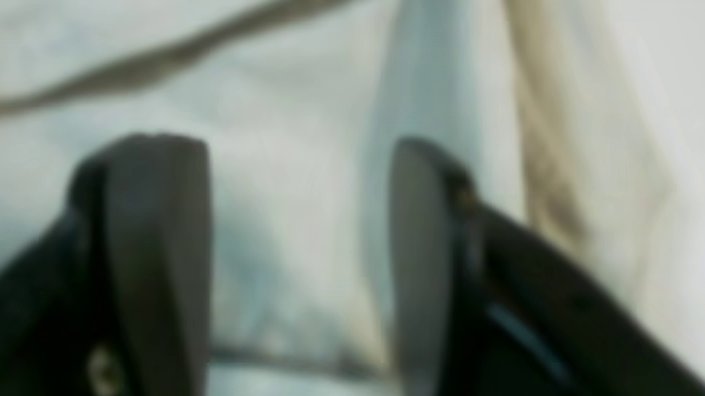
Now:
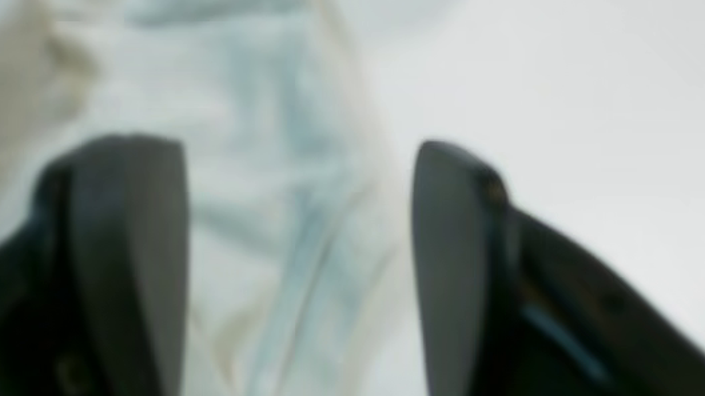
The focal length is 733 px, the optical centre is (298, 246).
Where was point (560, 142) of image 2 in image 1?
out of view
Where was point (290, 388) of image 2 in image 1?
out of view
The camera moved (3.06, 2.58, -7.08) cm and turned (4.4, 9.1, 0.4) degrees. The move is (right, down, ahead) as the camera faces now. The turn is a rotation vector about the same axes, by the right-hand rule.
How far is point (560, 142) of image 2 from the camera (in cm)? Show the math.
Match in image 1: out of view, so can't triangulate
Depth by eye ≈ 24.6 cm
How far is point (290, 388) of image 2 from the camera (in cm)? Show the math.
Match in image 1: out of view, so can't triangulate
Depth by eye ≈ 22.0 cm
